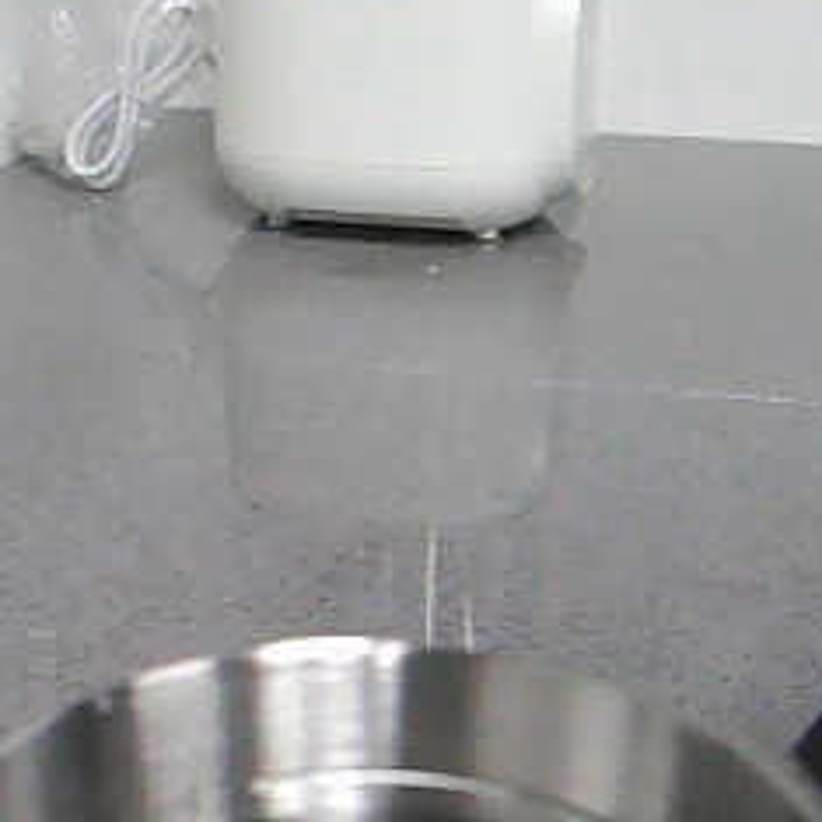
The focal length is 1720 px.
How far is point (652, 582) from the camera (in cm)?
56.2
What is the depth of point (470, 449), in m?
0.670
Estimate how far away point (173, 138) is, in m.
1.196
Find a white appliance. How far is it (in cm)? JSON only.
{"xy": [407, 12], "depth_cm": 89.3}
